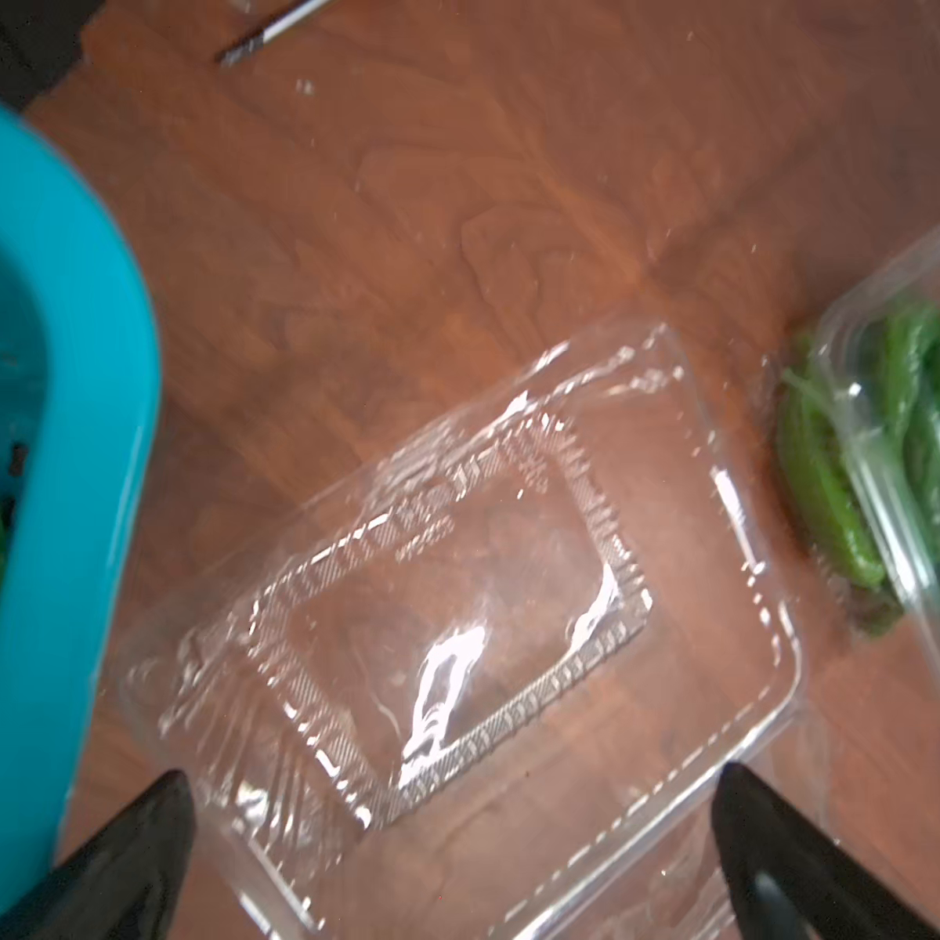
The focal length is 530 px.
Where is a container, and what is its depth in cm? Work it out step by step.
Position in the image: (446, 696)
Opposite edges: (214, 851), (748, 518)
Size in pixels = sqrt((748 - 214)**2 + (851 - 518)**2) = 629 px
Real size ~ 23.9 cm
Distance = focal length * real size / size in pixels = 530 * 23.9 / 629 = 20.1 cm
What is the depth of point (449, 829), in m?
0.203
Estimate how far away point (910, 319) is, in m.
0.225
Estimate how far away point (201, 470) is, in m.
0.174
